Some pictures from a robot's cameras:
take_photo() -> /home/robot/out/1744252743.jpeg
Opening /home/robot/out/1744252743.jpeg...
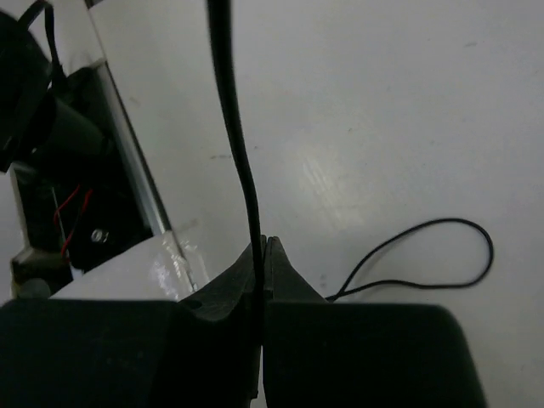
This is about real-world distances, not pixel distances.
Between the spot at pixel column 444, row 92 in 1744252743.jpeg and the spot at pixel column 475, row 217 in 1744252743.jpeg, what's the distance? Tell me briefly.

Roughly 10 cm in a straight line.

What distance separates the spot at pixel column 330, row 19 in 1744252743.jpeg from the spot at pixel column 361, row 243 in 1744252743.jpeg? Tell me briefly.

My estimate is 20 cm.

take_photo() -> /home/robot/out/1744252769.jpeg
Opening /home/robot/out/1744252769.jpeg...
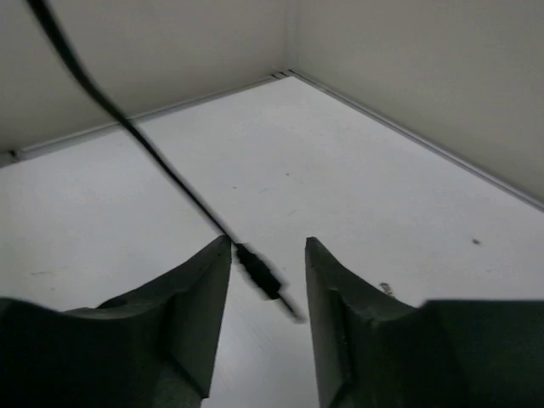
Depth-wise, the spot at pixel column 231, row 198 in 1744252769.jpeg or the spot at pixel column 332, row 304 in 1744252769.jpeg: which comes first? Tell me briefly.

Should be the spot at pixel column 332, row 304 in 1744252769.jpeg.

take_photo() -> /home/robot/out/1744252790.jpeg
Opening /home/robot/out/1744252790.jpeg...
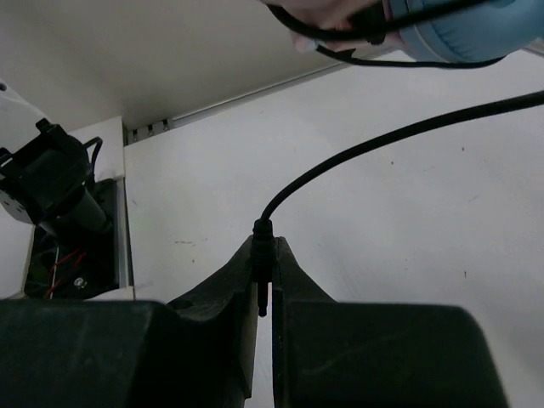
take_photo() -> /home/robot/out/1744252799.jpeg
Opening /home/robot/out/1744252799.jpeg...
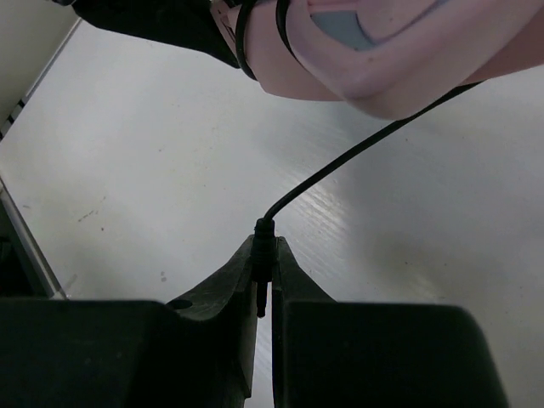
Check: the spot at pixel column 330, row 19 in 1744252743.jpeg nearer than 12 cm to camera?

Nope

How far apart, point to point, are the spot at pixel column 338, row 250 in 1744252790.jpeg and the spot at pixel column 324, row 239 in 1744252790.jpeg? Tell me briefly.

They're about 2 cm apart.

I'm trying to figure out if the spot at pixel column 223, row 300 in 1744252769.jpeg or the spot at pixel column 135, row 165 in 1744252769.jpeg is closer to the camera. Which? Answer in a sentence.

The spot at pixel column 223, row 300 in 1744252769.jpeg is the nearer one.

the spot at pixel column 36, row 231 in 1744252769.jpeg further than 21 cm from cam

Yep

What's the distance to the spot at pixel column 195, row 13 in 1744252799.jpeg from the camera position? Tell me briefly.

Around 11 cm.

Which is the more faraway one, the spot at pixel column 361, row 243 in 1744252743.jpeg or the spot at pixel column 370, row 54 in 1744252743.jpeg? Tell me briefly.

The spot at pixel column 370, row 54 in 1744252743.jpeg is farther.

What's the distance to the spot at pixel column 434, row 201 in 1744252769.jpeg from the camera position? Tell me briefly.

Maybe 53 cm.

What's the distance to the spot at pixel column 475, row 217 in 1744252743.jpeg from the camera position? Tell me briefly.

22 cm.

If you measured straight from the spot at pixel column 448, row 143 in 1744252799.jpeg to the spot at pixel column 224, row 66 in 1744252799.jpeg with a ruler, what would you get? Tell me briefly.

Around 20 cm, point to point.

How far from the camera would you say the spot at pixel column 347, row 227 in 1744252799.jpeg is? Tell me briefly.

Depth: 20 cm.

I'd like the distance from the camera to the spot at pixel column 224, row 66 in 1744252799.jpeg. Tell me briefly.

Approximately 30 cm.

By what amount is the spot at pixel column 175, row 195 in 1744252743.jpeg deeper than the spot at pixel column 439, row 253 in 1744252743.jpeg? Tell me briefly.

Just about 6 cm.

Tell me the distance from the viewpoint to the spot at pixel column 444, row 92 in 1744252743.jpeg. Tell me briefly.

About 25 cm from the camera.

